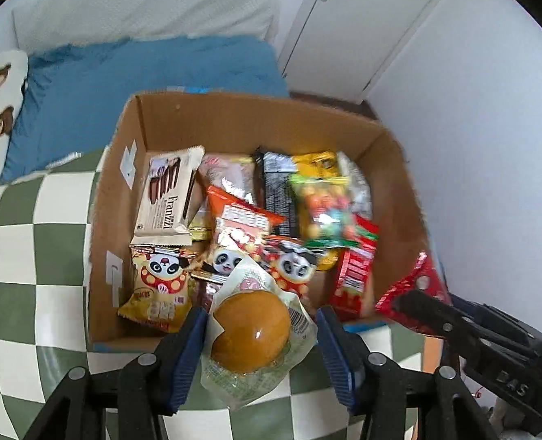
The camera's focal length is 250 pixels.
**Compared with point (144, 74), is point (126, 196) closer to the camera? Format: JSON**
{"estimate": true}

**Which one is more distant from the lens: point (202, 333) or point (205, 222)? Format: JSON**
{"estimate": "point (205, 222)"}

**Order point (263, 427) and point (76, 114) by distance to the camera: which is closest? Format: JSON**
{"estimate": "point (263, 427)"}

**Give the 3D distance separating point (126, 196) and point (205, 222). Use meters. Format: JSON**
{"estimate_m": 0.093}

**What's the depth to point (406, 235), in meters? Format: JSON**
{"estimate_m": 0.276}

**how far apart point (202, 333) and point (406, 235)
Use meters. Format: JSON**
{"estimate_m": 0.268}

